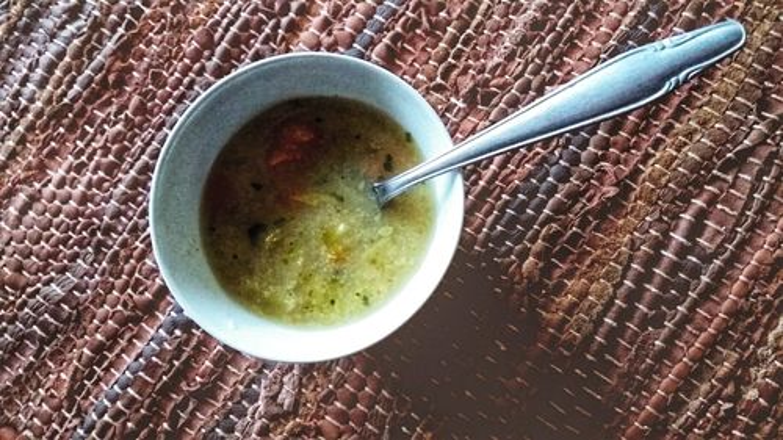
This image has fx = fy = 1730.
**Question:** Determine the distance from the spoon at (586, 99) to the white ceramic bowl at (194, 173).
[a] 0.157m
[b] 0.339m
**Answer:** a

**Question:** What's the range from the camera to the white ceramic bowl at (194, 173)?
[a] 0.684m
[b] 0.420m
**Answer:** a

**Question:** What's the distance from my viewpoint to the spoon at (586, 99)?
[a] 0.317m
[b] 0.665m
[c] 0.459m
**Answer:** b

**Question:** Has the spot at pixel (763, 44) got more than 0.3m of space between it and the camera?
[a] Yes
[b] No
**Answer:** a

**Question:** The green soup at (313, 212) — depth?
[a] 0.688m
[b] 1.013m
**Answer:** a

